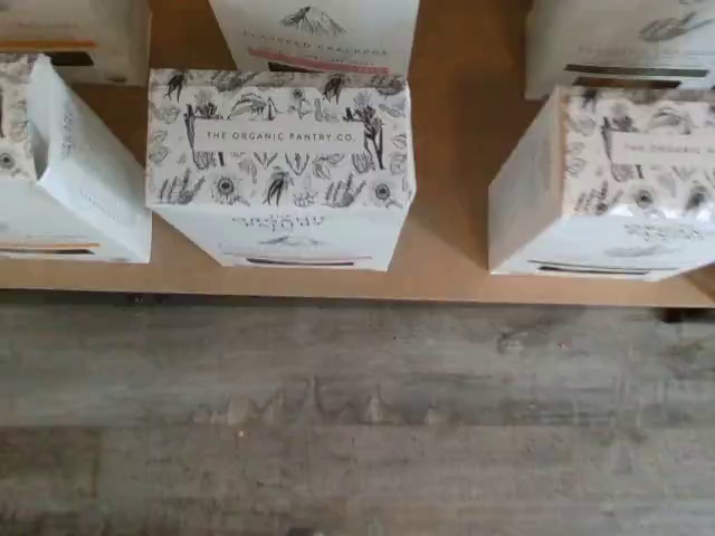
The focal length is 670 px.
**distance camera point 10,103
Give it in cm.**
Estimated at 30.2 centimetres.

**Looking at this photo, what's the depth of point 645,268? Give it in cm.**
I'd estimate 42.8 centimetres.

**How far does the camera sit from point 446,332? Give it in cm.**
I'd say 55.2 centimetres.

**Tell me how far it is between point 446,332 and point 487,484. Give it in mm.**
It comes to 123 millimetres.

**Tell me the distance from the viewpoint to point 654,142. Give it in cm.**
Somewhere near 30.7 centimetres.

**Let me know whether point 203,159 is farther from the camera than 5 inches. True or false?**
True.

